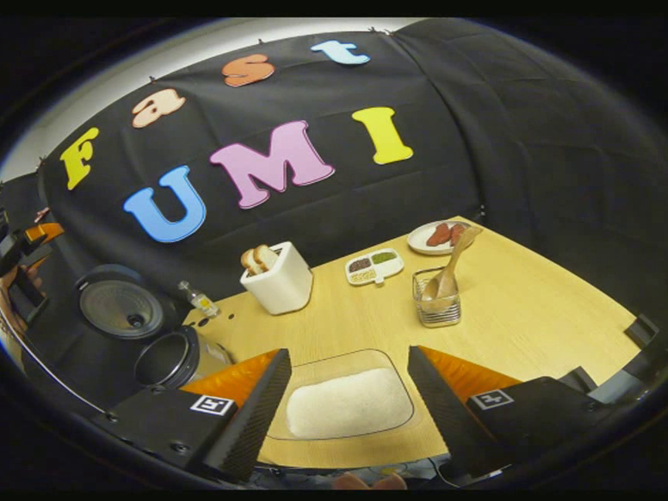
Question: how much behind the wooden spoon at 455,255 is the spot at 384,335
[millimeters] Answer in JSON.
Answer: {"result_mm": 55}

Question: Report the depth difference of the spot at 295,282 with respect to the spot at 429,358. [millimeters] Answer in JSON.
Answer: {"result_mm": 473}

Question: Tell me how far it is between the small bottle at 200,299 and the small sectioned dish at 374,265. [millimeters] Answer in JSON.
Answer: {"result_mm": 582}

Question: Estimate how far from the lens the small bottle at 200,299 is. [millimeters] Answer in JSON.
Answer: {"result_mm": 678}

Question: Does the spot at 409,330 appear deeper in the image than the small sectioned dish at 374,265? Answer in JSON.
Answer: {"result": false}

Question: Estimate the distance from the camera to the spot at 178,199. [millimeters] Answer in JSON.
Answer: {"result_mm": 680}

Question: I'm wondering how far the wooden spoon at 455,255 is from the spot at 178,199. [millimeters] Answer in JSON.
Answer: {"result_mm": 868}

